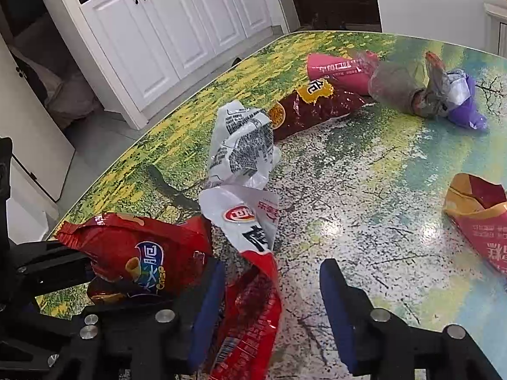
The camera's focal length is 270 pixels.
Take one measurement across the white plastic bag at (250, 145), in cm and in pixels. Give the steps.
True span ≈ 4.6 cm
Edge pixels: (210, 143), (276, 147)
Apparent span = √((276 - 210)² + (147 - 143)²) = 66 px
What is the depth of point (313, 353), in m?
0.107
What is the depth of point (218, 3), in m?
1.532
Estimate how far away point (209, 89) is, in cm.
35.3
